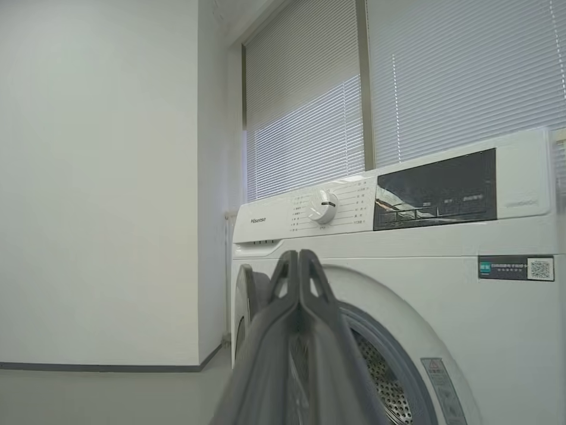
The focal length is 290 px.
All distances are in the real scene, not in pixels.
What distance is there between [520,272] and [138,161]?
1884 millimetres

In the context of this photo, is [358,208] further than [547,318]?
Yes

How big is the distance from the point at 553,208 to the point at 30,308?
2349mm

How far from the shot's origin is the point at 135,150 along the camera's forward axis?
5.704 feet

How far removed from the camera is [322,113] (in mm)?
1500

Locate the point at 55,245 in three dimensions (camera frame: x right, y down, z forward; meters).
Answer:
(-1.377, 0.199, 1.751)

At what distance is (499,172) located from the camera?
0.29 m

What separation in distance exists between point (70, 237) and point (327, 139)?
1.63 meters

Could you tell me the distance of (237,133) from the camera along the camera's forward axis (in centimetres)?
193.3

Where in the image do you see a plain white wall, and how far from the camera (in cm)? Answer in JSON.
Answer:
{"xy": [69, 176], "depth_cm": 174.4}

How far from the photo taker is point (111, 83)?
1642 millimetres

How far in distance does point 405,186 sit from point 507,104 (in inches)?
32.68

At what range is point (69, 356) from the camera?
1.69m

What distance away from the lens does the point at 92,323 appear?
68.54 inches

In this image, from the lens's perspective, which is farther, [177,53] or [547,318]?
[177,53]

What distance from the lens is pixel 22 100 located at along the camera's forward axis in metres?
1.66

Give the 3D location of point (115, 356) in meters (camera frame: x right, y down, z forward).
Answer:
(-0.979, 0.843, 1.698)

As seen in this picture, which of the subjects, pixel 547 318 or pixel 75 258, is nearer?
pixel 547 318
